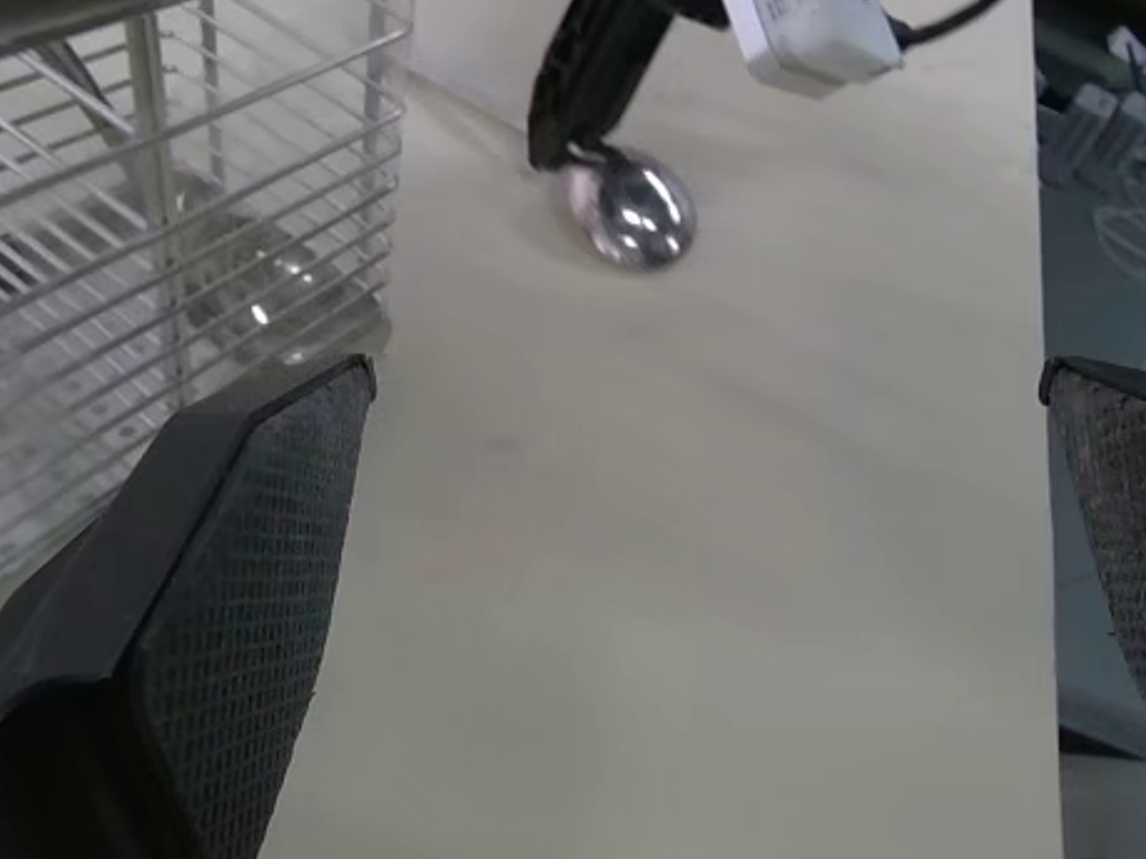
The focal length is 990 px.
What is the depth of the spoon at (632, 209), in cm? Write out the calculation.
Real size ≈ 4.9 cm
Edges: (593, 150), (669, 264)
Apparent size = √((669 - 593)² + (264 - 150)²) = 137 px
Distance from the camera = focal length · real size / apparent size = 990 · 4.9 / 137 = 35.4 cm
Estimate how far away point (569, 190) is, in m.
0.34
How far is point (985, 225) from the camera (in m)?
0.41
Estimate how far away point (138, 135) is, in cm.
16.7
